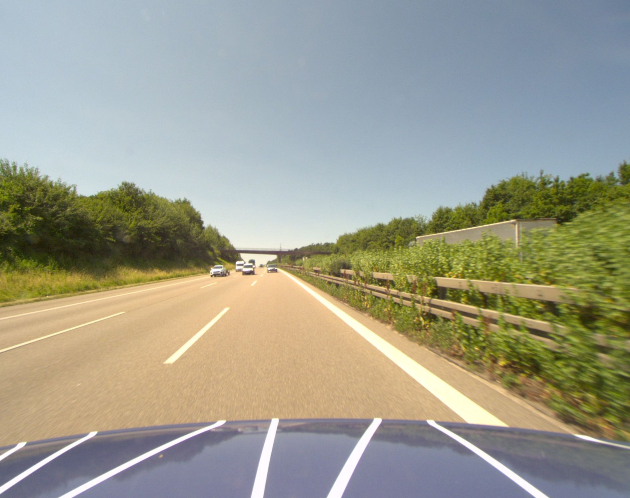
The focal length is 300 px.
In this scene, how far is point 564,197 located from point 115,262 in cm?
4751

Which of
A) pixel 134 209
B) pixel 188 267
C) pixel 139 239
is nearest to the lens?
pixel 139 239

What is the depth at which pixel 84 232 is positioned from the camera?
27.8m

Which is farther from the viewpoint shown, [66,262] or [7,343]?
[66,262]

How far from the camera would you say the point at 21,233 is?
69.5 feet

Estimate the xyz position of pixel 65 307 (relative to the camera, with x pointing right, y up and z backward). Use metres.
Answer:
(-11.63, -2.69, -12.47)

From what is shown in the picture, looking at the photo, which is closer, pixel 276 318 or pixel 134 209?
pixel 276 318

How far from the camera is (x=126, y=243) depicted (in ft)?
122

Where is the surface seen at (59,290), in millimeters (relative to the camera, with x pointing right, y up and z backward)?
(-17696, -2833, -18532)

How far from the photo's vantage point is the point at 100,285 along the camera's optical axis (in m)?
23.8

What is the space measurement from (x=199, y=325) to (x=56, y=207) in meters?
26.1

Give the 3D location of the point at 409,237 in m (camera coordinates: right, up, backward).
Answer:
(18.80, 2.17, -66.51)

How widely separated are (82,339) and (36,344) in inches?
36.9

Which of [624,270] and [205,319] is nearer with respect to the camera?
[624,270]

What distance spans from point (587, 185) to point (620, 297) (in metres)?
37.0

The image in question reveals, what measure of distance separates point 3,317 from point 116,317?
504 centimetres

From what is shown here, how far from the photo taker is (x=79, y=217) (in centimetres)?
2810

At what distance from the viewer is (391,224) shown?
7546 cm

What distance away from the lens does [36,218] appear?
22.4m

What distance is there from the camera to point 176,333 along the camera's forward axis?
7123 mm

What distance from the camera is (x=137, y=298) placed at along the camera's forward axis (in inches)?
622

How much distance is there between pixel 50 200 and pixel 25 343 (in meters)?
25.9

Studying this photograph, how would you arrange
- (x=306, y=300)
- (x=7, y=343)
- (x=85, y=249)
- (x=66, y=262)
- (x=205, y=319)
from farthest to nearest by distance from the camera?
(x=85, y=249)
(x=66, y=262)
(x=306, y=300)
(x=205, y=319)
(x=7, y=343)
